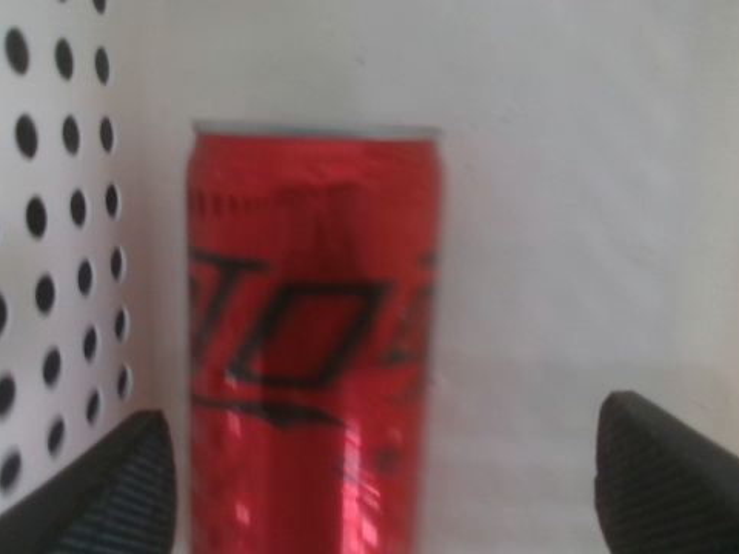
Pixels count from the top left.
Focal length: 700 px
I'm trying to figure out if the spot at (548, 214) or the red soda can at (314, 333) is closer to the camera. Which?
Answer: the red soda can at (314, 333)
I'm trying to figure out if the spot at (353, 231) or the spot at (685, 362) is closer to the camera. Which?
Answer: the spot at (353, 231)
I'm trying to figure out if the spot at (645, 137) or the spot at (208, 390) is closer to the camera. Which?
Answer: the spot at (208, 390)
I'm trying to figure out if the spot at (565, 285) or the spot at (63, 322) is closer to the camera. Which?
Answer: the spot at (63, 322)
